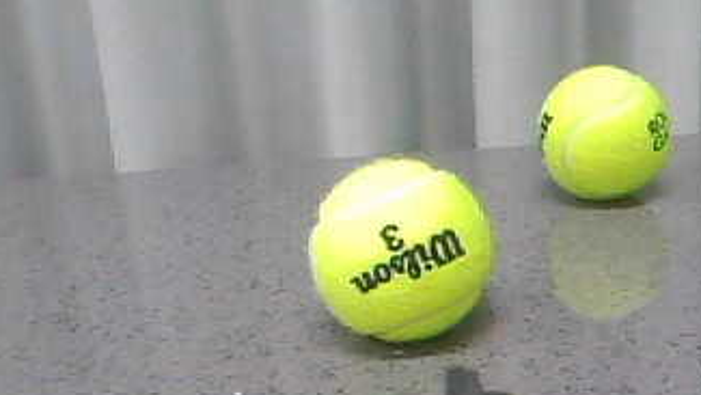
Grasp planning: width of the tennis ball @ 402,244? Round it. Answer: 6 cm wide.
